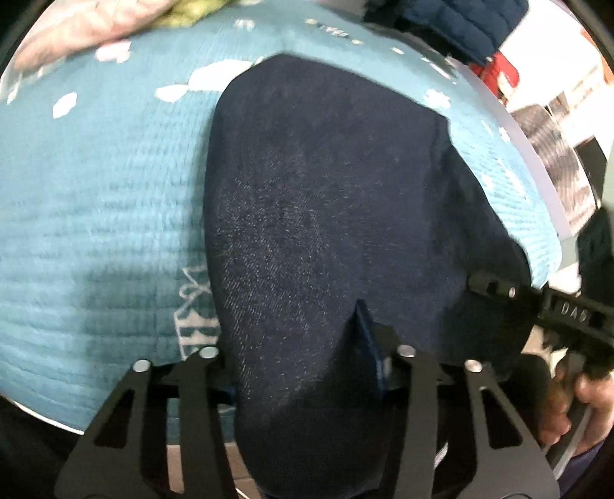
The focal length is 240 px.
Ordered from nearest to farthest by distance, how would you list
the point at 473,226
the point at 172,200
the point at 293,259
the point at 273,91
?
1. the point at 293,259
2. the point at 172,200
3. the point at 273,91
4. the point at 473,226

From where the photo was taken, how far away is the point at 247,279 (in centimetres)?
11.0

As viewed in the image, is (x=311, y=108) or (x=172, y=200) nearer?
(x=172, y=200)

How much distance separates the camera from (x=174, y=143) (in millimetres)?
160

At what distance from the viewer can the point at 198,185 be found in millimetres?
159

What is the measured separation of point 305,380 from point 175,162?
0.573 ft

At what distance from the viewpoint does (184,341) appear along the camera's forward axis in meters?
0.122

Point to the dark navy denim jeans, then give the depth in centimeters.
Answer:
[326,215], 14.9 centimeters

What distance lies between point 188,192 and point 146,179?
3.8 cm

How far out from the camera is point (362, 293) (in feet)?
0.449

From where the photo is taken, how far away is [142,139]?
15.1 centimetres

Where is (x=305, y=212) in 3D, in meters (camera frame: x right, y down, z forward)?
(-0.001, -0.021, 0.141)

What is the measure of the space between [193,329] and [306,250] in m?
0.086

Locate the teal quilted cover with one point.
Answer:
[96, 230]

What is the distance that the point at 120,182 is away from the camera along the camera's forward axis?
0.134 m

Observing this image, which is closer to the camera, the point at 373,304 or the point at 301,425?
the point at 301,425

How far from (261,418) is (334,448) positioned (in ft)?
0.133

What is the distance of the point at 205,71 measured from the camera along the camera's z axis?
207 mm

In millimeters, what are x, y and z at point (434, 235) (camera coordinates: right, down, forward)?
(115, -10, 191)
